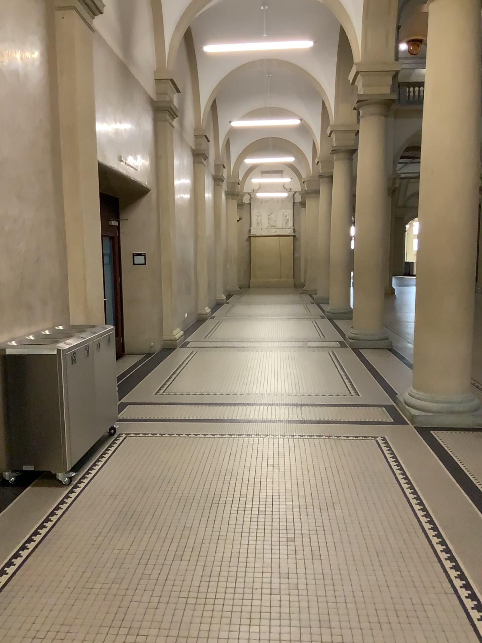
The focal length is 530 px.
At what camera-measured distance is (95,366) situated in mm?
4508

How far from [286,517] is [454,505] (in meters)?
1.08

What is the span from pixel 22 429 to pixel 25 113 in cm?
248

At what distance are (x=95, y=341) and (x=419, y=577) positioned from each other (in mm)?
2984

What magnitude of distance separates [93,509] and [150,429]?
5.11 ft

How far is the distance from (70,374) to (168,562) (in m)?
1.60

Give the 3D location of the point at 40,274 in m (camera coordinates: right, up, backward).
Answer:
(-1.72, 0.35, -4.59)

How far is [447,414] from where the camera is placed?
486 cm

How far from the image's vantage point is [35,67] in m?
4.39

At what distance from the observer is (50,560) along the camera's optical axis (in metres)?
2.86

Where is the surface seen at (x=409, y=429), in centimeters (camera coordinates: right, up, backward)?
(152, -103, -480)

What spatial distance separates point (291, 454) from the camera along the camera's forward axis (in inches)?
169

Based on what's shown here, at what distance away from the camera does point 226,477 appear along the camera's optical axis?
3.88 meters

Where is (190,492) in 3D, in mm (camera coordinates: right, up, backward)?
(-336, -1215, -3645)

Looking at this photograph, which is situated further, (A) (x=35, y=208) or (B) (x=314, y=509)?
(A) (x=35, y=208)

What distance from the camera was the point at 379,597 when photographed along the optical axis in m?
2.52

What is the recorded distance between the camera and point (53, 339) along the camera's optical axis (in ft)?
13.9

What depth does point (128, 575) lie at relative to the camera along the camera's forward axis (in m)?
2.71

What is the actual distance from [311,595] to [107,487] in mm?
1739
